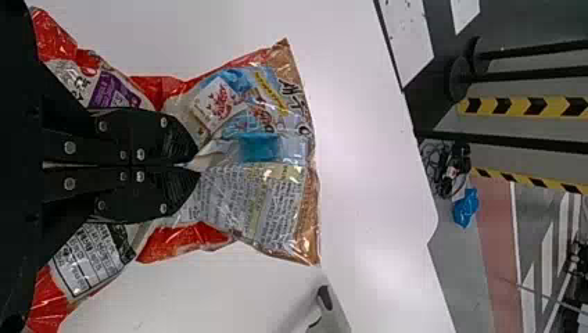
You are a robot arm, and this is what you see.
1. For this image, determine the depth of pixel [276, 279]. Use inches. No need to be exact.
About 18 in
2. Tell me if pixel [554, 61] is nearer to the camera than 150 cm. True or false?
False
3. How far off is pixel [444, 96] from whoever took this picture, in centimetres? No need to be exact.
About 217 cm
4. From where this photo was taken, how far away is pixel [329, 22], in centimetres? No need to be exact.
About 44 cm
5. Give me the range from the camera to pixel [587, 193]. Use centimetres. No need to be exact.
About 204 cm
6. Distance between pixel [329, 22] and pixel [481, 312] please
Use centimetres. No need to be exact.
About 432 cm
